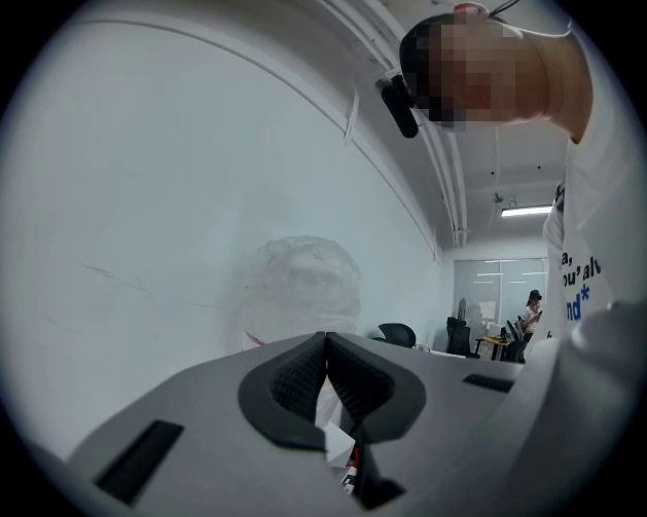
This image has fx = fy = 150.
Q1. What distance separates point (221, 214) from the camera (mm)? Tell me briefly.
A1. It's 352 millimetres away.

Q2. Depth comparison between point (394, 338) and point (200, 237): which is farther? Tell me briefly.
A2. That's point (394, 338).

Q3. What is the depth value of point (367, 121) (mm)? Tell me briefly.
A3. Depth: 960 millimetres.

